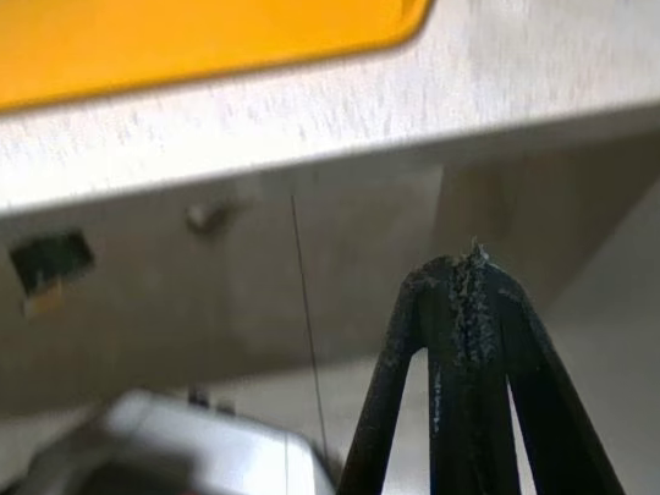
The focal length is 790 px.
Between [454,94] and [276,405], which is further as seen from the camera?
[276,405]

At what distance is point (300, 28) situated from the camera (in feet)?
1.55

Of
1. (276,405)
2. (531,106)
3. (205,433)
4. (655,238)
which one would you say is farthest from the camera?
(276,405)

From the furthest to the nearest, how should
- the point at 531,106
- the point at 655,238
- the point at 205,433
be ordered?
the point at 205,433, the point at 655,238, the point at 531,106

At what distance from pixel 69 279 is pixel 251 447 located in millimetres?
530

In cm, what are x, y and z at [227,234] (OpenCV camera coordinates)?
(-16.9, -1.9, 134.3)

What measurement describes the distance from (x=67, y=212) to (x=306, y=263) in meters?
0.88

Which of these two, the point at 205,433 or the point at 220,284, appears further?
the point at 220,284

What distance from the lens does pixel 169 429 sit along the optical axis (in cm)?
99.2

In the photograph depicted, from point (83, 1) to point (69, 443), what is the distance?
66.2 cm

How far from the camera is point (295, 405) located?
1.23 metres

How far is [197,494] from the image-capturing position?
37.76 inches

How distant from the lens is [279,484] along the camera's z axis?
0.95m

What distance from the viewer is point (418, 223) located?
4.352ft

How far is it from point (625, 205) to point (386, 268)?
737mm

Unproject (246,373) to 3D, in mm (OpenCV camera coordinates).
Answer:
(-133, 204, 1258)

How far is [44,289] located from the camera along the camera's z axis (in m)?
1.33

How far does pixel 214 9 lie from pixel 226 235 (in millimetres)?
872

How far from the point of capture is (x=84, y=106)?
0.46 meters

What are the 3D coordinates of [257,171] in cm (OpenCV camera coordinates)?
(-3.9, -4.0, 43.7)

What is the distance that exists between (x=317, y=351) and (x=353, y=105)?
856 millimetres

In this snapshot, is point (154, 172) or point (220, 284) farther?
point (220, 284)

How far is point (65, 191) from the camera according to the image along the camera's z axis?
0.44m
